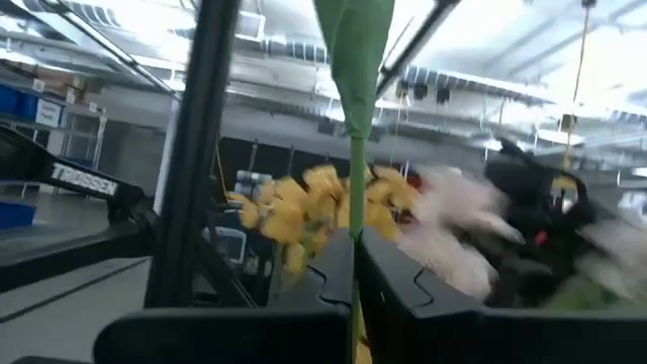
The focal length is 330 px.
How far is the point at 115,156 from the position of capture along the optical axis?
419.5 centimetres

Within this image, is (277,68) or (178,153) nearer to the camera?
(178,153)

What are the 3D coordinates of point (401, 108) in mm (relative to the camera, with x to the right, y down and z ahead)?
(1005, -984, 4283)

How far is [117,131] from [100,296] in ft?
8.017

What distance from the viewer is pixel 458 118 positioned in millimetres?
4350

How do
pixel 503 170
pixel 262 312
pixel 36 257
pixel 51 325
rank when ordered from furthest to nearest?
pixel 51 325
pixel 36 257
pixel 503 170
pixel 262 312

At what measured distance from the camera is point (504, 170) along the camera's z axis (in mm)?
311

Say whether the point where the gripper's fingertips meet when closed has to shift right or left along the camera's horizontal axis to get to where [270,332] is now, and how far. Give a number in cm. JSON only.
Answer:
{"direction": "left", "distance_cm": 1.6}

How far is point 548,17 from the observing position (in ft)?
8.968

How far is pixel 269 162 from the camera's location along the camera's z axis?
4185 mm

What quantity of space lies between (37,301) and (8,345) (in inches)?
24.26

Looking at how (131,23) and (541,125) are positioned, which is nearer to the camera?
(131,23)

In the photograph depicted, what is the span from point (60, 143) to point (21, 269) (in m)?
4.502

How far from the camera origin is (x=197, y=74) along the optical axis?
1.134ft

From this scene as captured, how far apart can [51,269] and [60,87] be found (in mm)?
4871

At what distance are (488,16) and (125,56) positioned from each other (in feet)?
13.124

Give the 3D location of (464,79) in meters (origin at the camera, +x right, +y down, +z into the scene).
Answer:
(1.574, -1.180, 3.675)

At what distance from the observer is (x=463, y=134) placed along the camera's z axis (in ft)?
14.347

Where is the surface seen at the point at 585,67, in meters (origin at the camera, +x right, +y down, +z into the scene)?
(2.545, -1.138, 3.156)

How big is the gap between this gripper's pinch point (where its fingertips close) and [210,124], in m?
0.281

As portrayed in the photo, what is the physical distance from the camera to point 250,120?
429.0cm

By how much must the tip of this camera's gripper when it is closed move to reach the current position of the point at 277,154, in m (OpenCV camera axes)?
(-0.623, -0.398, 4.097)

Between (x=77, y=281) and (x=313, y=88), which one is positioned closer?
(x=77, y=281)

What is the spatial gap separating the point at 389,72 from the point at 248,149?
2.056 meters

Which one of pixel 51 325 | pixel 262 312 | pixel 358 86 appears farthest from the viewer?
pixel 51 325

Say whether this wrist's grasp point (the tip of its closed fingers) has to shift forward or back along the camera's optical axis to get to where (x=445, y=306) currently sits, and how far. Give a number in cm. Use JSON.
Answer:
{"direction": "back", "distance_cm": 5.1}

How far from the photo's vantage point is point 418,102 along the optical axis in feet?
14.090
